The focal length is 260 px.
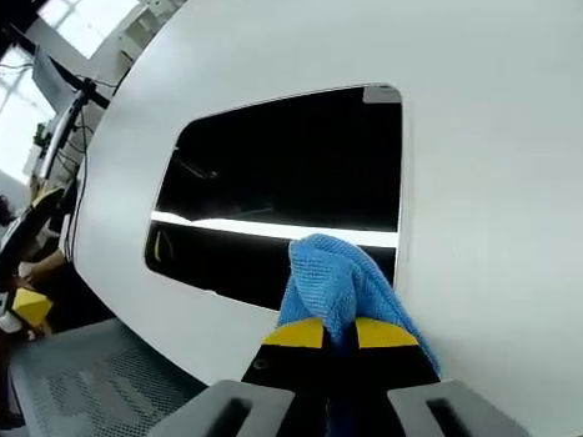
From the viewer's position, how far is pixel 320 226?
149mm

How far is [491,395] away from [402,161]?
0.466 feet

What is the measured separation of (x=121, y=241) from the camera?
257 millimetres

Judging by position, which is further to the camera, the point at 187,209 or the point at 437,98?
the point at 187,209

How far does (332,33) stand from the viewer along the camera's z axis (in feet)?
0.67

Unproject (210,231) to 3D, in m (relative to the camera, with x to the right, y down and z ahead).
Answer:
(-0.059, 0.010, 0.186)

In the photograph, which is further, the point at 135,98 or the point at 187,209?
the point at 135,98

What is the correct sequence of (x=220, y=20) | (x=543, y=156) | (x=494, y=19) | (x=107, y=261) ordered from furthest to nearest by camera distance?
(x=220, y=20)
(x=107, y=261)
(x=494, y=19)
(x=543, y=156)

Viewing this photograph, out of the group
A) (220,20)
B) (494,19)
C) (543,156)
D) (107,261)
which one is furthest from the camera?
(220,20)

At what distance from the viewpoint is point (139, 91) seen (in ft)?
1.28

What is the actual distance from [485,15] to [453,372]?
0.938 feet

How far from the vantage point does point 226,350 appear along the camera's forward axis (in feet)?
0.51

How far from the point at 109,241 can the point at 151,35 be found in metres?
4.83

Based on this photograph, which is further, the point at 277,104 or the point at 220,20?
the point at 220,20

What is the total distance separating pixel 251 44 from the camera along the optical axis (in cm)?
25.8

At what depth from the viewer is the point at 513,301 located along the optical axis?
3.60 inches

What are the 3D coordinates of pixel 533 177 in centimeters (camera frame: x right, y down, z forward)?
(13.5, -2.1, 10.0)

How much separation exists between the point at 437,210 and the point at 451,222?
1.0 cm

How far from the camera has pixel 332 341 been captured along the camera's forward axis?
0.09m

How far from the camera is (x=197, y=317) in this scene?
6.90 inches

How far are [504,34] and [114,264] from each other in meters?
0.46

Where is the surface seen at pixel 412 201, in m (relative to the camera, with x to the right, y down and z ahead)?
(0.064, -0.009, 0.129)

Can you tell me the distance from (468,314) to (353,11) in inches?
11.14
